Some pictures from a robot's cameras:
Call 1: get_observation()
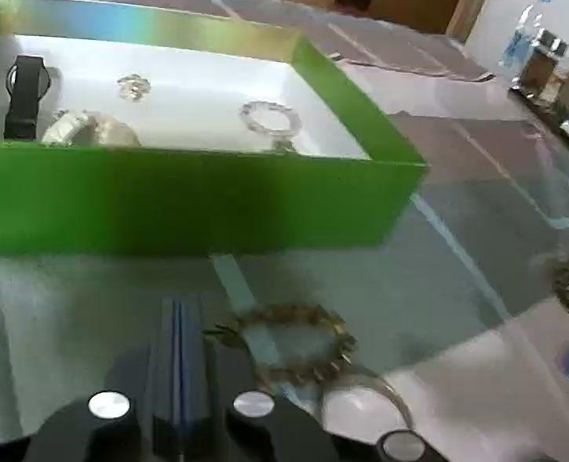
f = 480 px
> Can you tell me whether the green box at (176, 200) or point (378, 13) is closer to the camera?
The green box at (176, 200) is closer.
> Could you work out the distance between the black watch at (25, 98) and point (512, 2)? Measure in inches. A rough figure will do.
Roughly 50 inches in a straight line.
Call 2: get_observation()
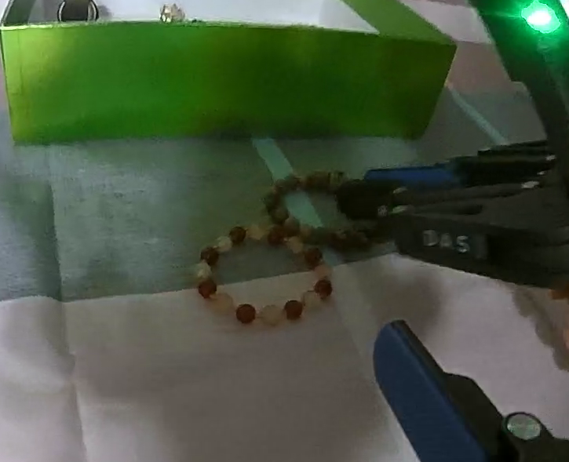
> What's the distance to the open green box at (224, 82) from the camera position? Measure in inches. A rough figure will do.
About 10 inches.
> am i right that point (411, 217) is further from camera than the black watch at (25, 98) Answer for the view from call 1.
Yes.
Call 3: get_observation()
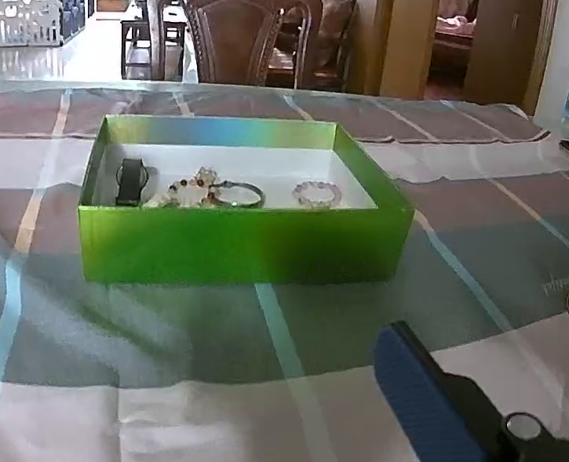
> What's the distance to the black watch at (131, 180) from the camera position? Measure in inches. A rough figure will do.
The black watch at (131, 180) sits about 18 inches away.
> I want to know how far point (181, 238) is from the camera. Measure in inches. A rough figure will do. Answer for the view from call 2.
The camera is 9 inches from point (181, 238).
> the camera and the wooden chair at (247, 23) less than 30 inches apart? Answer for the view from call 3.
No.
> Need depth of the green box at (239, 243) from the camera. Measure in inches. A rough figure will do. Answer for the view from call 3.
I'd estimate 15 inches.
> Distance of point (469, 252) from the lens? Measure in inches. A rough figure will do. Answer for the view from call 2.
Point (469, 252) sits about 6 inches away.
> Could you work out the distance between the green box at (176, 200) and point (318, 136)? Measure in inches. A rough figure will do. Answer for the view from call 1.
Around 8 inches, point to point.
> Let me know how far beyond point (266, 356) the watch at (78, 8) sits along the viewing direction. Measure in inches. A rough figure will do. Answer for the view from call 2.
My estimate is 5 inches.
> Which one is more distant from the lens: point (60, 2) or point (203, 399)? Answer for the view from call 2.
point (60, 2)
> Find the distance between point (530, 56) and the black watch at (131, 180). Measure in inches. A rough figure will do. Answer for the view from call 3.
My estimate is 126 inches.
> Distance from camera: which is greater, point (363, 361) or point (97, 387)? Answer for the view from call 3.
Point (363, 361) is further away.
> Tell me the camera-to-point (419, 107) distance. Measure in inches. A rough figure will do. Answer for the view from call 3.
37 inches from the camera.
